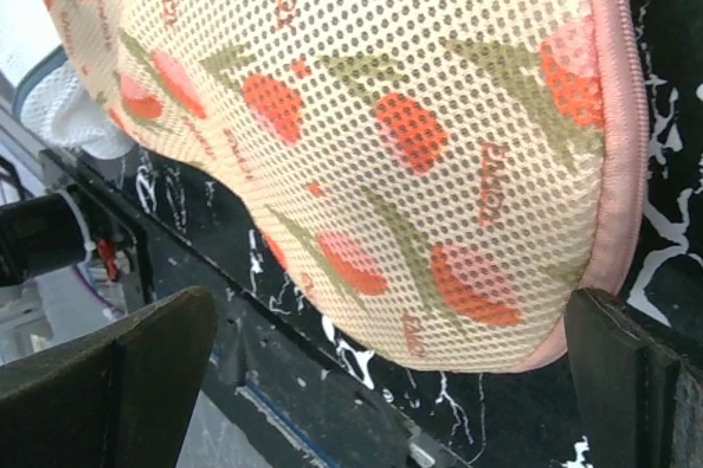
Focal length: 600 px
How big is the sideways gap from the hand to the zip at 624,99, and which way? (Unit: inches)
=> Right by 1.9 inches
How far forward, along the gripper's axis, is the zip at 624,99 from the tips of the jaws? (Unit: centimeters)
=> About 1.3 centimeters
